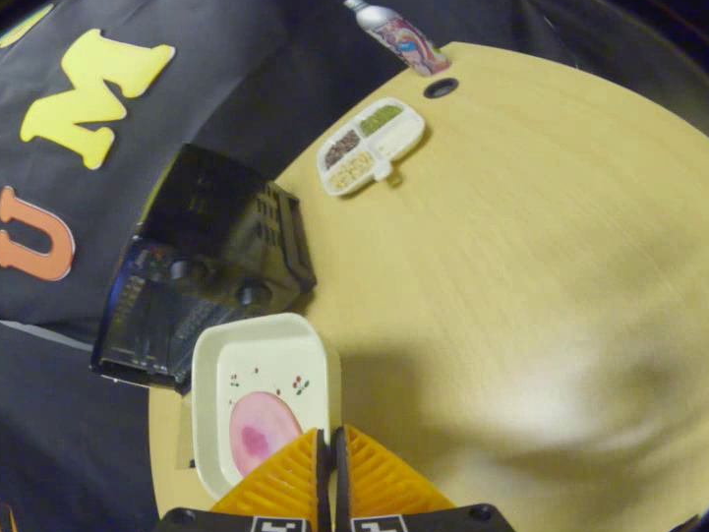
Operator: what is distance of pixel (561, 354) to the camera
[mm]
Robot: 148 mm.
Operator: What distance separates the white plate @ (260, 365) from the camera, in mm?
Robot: 190 mm.
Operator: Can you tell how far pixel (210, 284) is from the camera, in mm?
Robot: 266 mm.
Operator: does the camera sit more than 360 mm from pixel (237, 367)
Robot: No.
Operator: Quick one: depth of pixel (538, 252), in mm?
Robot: 187 mm.
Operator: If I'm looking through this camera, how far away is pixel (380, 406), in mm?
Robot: 213 mm.
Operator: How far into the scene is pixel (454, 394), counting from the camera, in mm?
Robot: 181 mm.
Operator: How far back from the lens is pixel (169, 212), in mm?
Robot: 248 mm.
